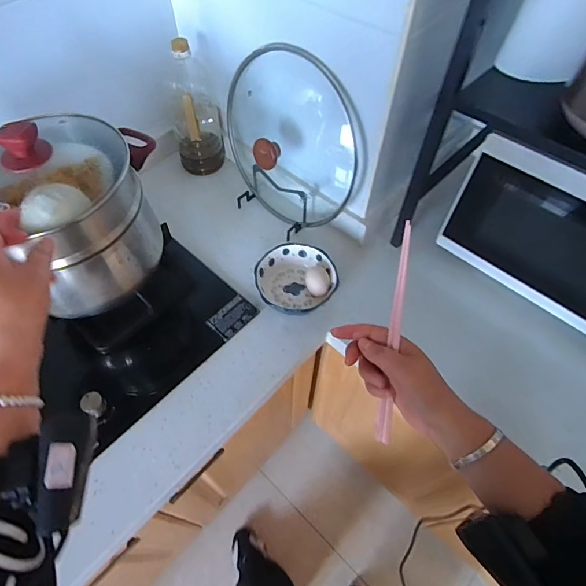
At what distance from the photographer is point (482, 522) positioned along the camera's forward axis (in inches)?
13.86

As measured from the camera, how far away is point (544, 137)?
0.538 m

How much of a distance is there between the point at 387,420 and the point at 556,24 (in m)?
0.536

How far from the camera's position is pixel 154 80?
2.871 feet

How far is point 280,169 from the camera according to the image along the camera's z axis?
858 mm

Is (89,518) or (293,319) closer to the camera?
(89,518)

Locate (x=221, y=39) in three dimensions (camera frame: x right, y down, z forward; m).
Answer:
(-0.145, -0.496, 0.780)

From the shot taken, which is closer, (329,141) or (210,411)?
(210,411)

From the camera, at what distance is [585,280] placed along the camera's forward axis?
0.652m

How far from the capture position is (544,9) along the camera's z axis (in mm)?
541

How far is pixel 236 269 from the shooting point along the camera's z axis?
0.809m

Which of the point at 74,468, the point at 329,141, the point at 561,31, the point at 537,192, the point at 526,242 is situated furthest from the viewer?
the point at 329,141

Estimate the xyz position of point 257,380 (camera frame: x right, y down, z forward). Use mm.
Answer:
(-65, 147, 678)

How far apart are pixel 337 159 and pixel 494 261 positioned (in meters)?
0.349

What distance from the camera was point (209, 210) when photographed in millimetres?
919

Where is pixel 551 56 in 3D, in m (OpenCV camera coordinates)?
(0.330, -0.306, 0.550)

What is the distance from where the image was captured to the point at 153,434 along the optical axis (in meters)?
0.626

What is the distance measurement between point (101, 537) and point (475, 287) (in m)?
0.748

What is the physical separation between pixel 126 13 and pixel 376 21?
555 mm

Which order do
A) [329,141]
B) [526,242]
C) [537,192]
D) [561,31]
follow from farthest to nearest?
[329,141], [526,242], [537,192], [561,31]

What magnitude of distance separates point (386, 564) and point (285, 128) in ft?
4.500

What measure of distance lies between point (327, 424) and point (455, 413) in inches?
34.98

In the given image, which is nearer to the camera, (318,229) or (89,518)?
(89,518)
